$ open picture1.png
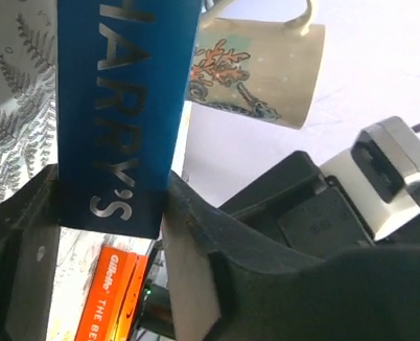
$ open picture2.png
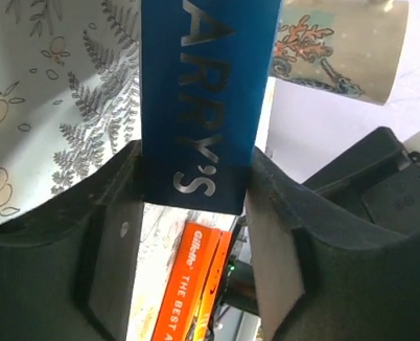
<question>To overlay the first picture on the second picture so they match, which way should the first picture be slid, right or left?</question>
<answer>Right</answer>
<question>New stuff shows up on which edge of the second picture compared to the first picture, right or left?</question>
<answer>Left</answer>
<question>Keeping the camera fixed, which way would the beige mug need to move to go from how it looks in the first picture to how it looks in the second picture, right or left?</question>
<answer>Right</answer>
